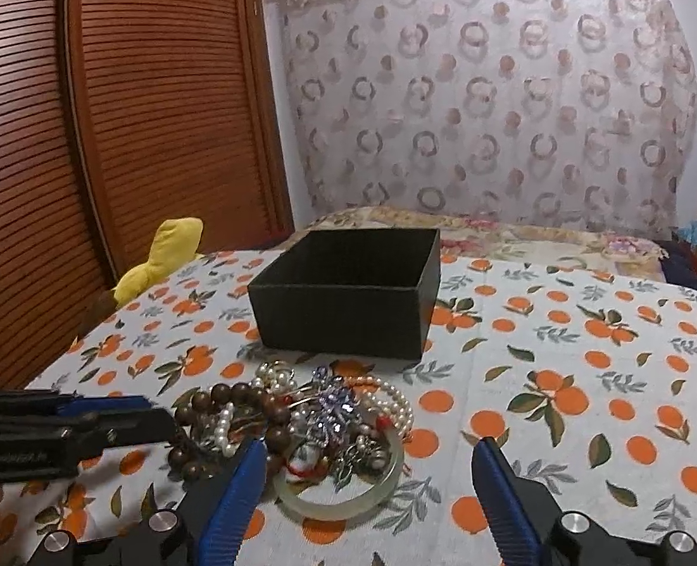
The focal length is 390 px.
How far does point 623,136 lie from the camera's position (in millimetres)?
1555

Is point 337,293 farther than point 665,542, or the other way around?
point 337,293

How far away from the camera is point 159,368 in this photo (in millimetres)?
305

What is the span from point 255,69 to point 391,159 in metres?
1.080

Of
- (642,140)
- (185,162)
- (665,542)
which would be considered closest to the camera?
(665,542)

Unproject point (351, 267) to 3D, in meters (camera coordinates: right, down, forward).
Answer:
(0.003, -0.016, 0.386)

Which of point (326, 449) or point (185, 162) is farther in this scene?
point (185, 162)

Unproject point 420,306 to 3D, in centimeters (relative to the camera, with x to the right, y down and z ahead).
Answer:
(4.7, 1.5, 25.2)

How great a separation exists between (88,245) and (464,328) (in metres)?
0.915

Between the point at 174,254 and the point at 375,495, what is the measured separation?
0.649 metres

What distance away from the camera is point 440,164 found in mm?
2073

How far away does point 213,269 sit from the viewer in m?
0.509

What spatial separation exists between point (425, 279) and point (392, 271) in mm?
105

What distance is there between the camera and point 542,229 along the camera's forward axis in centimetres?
128.7

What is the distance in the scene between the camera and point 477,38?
66.60 inches

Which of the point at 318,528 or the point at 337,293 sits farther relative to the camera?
the point at 337,293

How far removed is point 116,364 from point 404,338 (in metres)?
0.272

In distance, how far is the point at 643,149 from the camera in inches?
59.68

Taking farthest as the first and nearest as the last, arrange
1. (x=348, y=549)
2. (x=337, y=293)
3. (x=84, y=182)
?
(x=84, y=182)
(x=337, y=293)
(x=348, y=549)

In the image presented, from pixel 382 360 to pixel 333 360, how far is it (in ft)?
0.121

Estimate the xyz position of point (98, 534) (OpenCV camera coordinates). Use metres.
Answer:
(-0.149, 0.136, 0.155)

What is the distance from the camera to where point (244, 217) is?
4.379 ft

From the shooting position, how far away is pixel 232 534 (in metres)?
0.078
